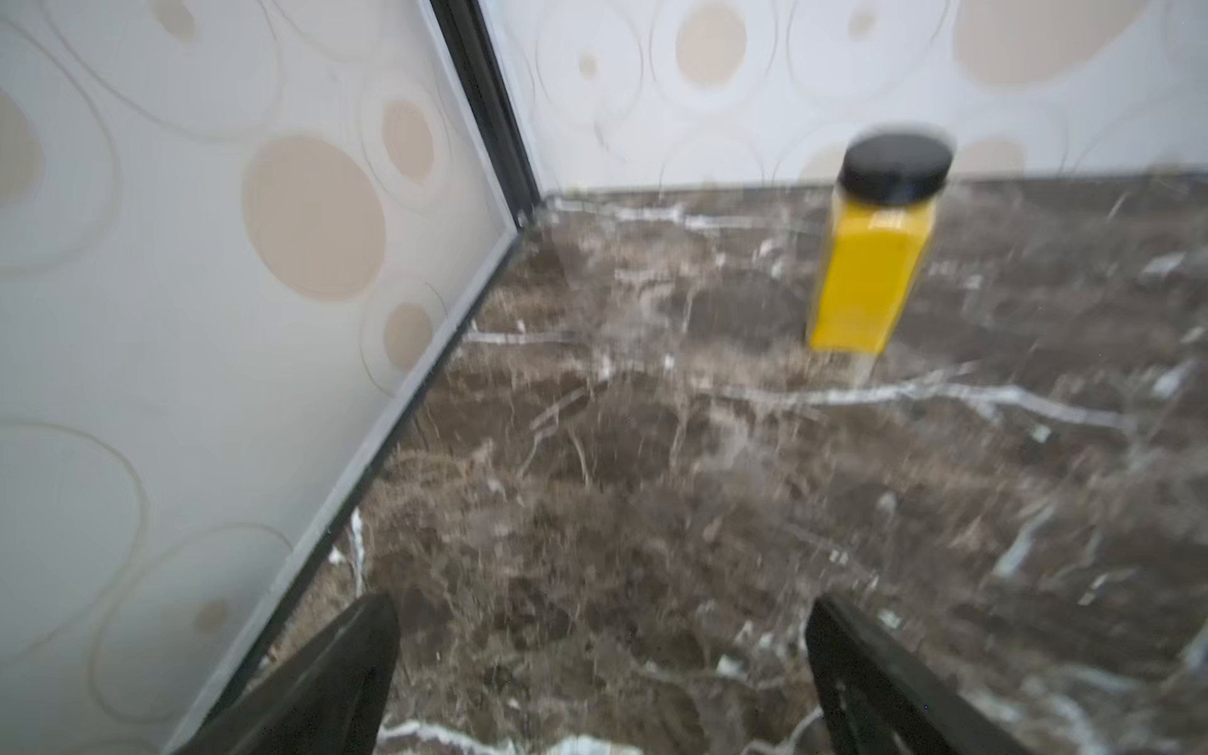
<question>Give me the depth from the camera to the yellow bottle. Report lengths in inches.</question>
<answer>roughly 7.5 in</answer>
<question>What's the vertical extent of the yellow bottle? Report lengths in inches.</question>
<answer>roughly 4.2 in</answer>
